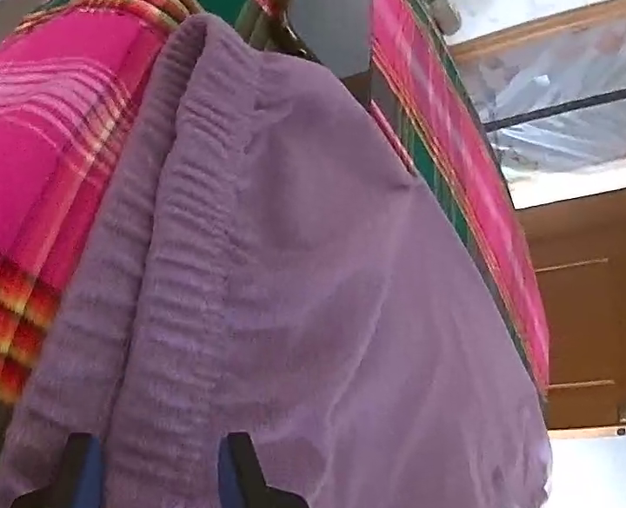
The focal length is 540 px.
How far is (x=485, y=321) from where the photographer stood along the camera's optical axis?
1.379 ft

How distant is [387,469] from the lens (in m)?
0.243

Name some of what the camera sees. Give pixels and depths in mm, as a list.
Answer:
- purple garment [298, 265]: 184 mm

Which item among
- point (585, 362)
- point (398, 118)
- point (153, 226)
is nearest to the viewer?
point (153, 226)

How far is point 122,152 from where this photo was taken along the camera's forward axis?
0.142 m

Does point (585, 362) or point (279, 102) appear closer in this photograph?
point (279, 102)

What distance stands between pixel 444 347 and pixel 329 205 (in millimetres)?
148

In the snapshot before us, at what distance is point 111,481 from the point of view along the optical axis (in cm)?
10.8

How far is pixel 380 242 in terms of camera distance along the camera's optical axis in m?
0.239

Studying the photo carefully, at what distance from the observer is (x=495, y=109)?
1870 millimetres

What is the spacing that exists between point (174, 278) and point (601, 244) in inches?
76.68

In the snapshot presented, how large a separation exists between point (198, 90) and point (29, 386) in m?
0.099

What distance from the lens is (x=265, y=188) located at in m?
0.182

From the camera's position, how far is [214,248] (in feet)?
0.481

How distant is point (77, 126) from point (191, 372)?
73 mm

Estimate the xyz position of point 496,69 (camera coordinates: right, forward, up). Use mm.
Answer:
(684, 1743, 650)

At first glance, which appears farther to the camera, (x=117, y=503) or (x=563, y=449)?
(x=563, y=449)

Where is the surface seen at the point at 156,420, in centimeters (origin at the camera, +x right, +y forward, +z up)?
(-3.7, 12.0, -4.1)
